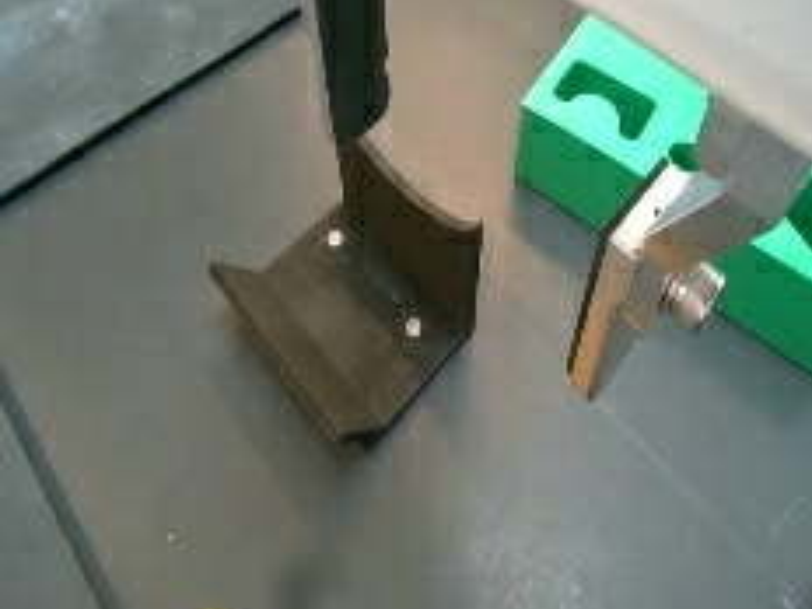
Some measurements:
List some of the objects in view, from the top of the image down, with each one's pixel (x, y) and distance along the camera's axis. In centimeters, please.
- green block with holes: [607, 110]; 36.1 cm
- black plastic bracket: [369, 306]; 34.4 cm

